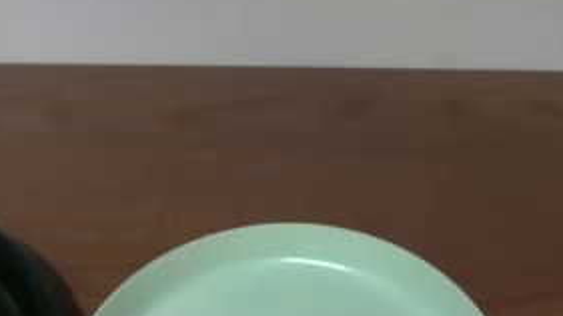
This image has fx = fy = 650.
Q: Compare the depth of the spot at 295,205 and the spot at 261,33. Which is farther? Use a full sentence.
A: Of the spot at 295,205 and the spot at 261,33, the more remote from the camera is the spot at 261,33.
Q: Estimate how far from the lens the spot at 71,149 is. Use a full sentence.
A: From the lens, the spot at 71,149 is about 19.0 inches away.
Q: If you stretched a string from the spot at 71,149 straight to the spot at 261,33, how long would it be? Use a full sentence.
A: The actual distance between the spot at 71,149 and the spot at 261,33 is close to 8.0 inches.
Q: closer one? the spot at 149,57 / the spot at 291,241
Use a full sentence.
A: The spot at 149,57 and the spot at 291,241 differ in depth, and the closer of them is the spot at 291,241.
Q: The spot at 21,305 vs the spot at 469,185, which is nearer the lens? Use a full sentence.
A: From the camera's viewpoint, the closer of the spot at 21,305 and the spot at 469,185 is the spot at 21,305.
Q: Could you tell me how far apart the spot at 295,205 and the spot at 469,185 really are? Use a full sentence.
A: Taking depth into account, the spot at 295,205 and the spot at 469,185 are 4.7 inches apart.
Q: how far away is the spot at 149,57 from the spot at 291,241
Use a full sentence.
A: The 3D distance between the spot at 291,241 and the spot at 149,57 comes to 12.7 inches.
